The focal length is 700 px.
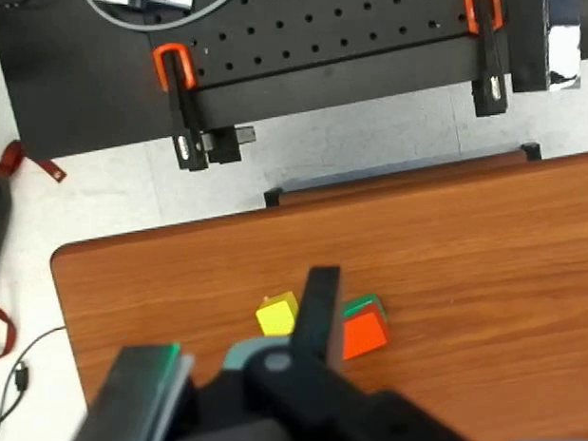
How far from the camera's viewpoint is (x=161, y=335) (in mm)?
676

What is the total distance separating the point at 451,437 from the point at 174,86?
54.7 centimetres

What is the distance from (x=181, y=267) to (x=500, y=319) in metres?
0.290

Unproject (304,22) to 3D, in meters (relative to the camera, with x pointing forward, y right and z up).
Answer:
(0.591, 0.010, 0.167)

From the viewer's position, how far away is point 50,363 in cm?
158.8

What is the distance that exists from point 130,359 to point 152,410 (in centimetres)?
1.5

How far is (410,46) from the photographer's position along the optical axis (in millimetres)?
581

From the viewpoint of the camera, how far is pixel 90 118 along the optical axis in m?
0.654

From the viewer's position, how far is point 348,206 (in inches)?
24.00

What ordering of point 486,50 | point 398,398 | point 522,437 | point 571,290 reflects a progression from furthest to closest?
1. point 522,437
2. point 571,290
3. point 486,50
4. point 398,398

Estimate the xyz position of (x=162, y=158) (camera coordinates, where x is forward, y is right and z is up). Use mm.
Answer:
(1431, -250, 123)

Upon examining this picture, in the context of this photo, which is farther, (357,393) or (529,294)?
(529,294)

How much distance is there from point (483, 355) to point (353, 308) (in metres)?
0.137

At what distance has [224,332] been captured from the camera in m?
0.664

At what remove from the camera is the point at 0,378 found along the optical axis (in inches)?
63.35

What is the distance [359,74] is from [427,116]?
0.754m

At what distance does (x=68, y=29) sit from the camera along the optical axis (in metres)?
0.641

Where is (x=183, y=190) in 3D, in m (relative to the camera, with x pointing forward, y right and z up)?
(1.435, -0.211, 0.059)

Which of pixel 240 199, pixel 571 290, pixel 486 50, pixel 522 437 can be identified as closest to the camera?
pixel 486 50

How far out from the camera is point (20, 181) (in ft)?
4.938

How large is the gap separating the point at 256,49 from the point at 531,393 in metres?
0.393

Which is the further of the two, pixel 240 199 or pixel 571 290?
pixel 240 199

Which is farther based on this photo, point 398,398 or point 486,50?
point 486,50
